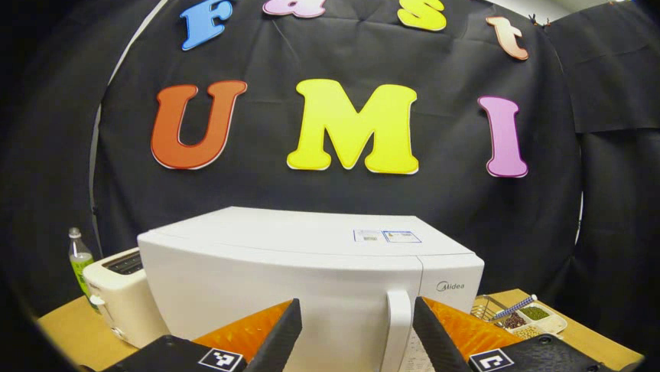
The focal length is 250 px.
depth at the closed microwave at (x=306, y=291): 20.1 centimeters
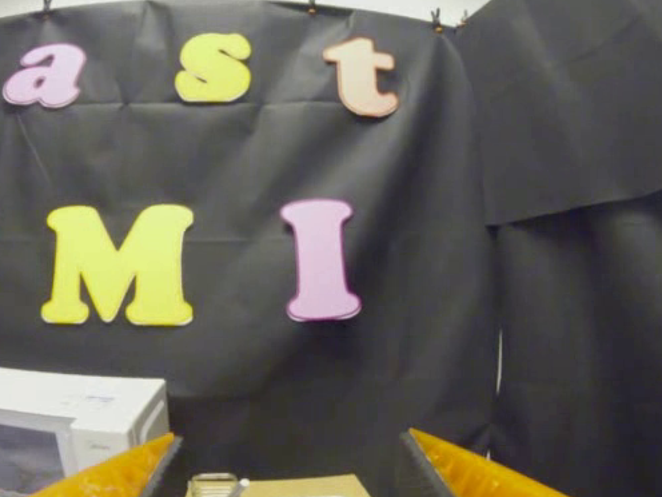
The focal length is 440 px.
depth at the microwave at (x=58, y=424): 45.9 centimeters
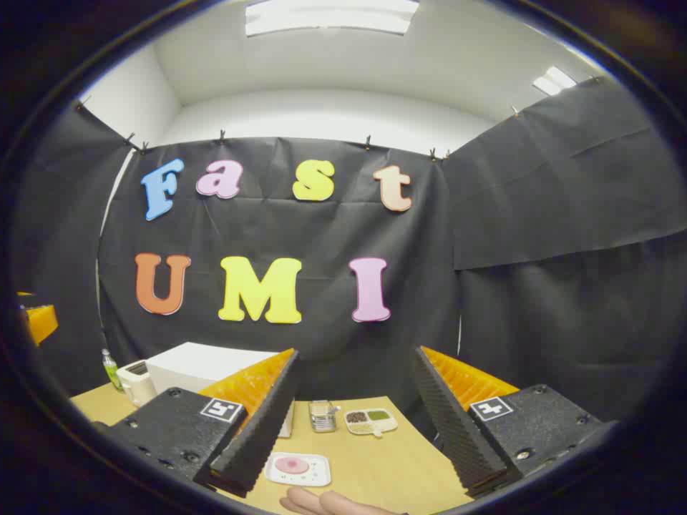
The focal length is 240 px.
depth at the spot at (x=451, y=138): 154.1 centimeters
